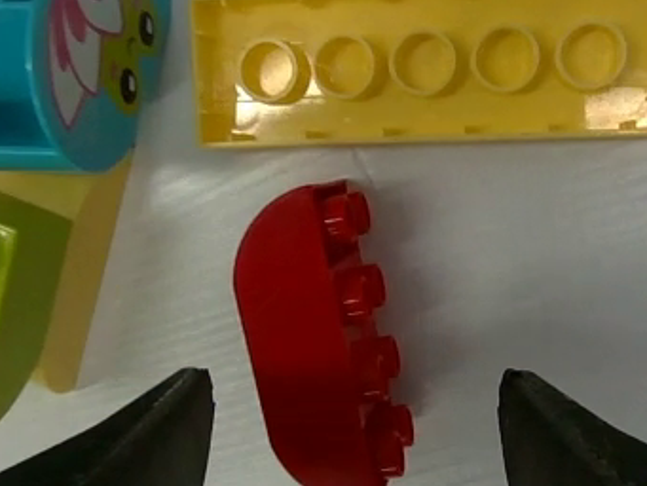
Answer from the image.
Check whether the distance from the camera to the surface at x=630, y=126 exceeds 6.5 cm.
Yes.

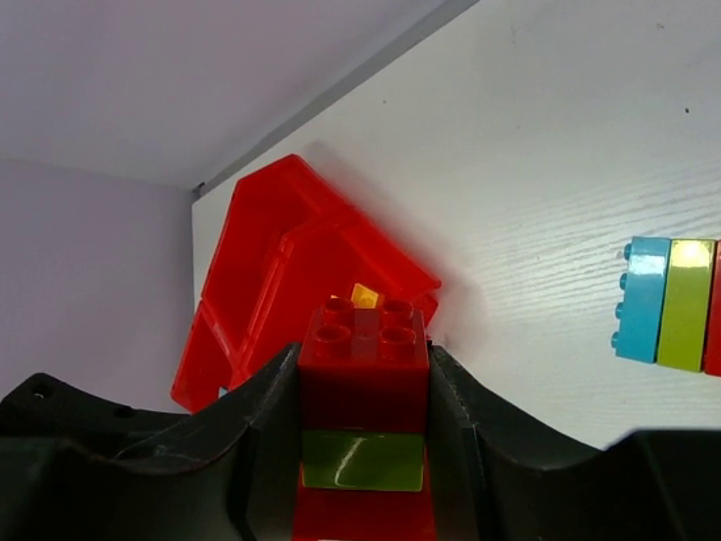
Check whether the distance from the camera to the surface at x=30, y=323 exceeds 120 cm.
No.

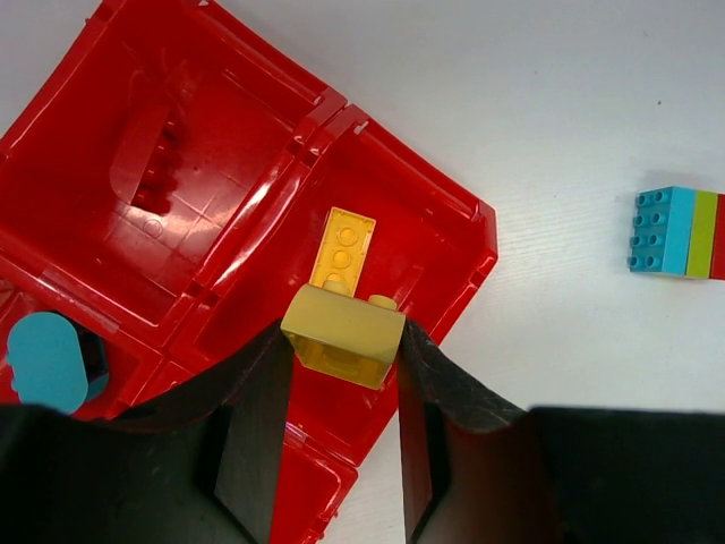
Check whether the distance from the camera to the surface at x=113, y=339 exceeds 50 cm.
No.

